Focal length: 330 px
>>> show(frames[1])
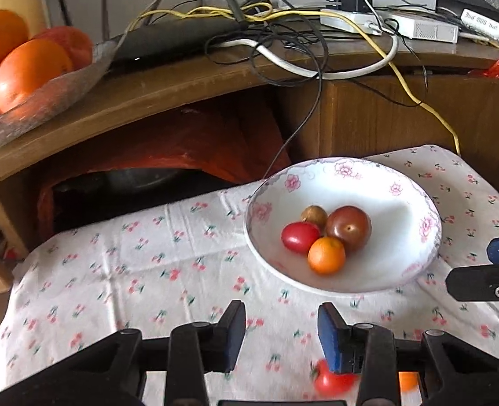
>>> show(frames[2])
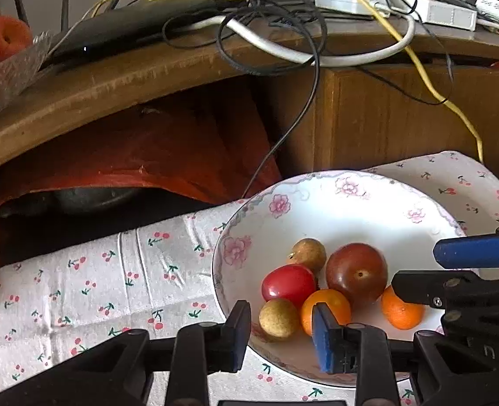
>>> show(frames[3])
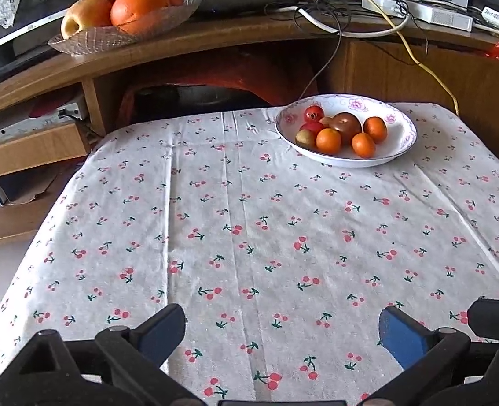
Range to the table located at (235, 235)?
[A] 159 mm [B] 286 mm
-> [B] 286 mm
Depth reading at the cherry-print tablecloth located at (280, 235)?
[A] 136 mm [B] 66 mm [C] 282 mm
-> [C] 282 mm
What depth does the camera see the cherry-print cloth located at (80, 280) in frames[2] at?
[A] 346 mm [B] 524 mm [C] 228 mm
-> [C] 228 mm
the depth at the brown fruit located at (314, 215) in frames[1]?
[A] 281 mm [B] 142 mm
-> [A] 281 mm
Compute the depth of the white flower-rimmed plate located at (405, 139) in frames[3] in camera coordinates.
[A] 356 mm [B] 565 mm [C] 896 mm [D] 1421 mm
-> [A] 356 mm
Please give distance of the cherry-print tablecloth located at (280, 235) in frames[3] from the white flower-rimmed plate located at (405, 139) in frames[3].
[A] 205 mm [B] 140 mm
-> [A] 205 mm
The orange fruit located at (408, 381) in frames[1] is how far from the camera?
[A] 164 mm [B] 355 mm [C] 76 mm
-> [A] 164 mm
